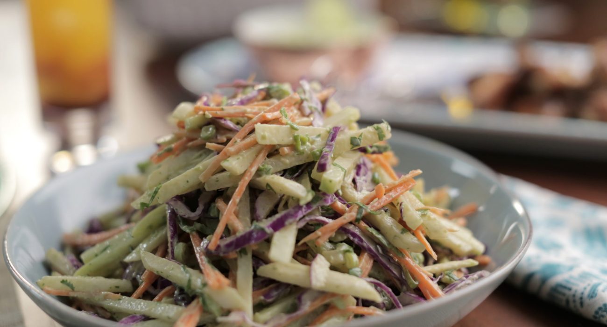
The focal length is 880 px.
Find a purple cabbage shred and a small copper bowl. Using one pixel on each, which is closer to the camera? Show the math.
Purple cabbage shred: at (328, 150), depth ~ 31.7 cm
Small copper bowl: at (309, 45), depth ~ 71.8 cm
Comparison: 31.7 < 71.8
Answer: purple cabbage shred
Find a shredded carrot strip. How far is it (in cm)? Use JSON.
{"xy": [366, 201], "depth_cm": 32.1}
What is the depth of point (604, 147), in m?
0.50
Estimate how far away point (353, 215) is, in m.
0.31
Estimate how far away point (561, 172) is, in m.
0.51
